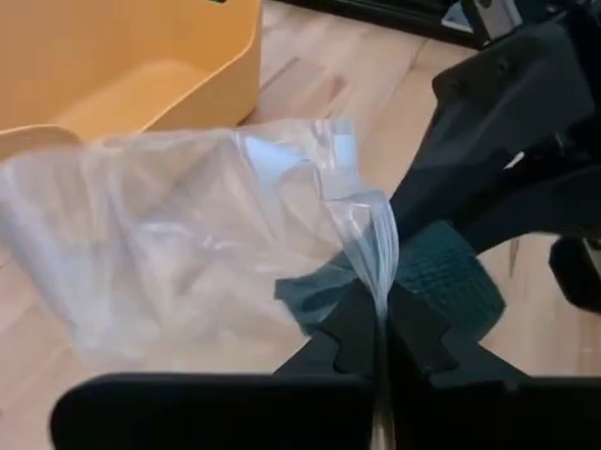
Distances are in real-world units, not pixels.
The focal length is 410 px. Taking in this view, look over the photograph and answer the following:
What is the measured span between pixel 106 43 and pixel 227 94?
0.501ft

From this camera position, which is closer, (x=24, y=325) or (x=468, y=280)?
(x=468, y=280)

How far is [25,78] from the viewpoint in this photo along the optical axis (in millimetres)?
365

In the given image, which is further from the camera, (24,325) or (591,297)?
(24,325)

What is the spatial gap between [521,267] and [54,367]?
0.32 metres

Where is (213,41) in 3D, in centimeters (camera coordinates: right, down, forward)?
(-8.3, -17.7, 40.2)

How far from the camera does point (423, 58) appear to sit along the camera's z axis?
1.579 feet

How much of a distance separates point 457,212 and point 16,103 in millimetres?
390

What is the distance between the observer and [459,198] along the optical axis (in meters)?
0.12

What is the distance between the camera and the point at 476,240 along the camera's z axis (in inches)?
5.01

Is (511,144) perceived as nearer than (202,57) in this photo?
Yes

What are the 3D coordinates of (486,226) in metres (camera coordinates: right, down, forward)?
(0.060, 0.000, 0.126)

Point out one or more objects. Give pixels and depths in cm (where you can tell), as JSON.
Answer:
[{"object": "clear plastic bag", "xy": [157, 237]}, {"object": "roll", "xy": [441, 286], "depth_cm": 11.9}]

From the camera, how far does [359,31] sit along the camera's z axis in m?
0.52

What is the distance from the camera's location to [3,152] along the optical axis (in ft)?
0.74

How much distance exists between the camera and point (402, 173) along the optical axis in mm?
354

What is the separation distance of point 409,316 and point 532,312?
0.24 metres

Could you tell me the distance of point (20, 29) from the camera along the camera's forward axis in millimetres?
350
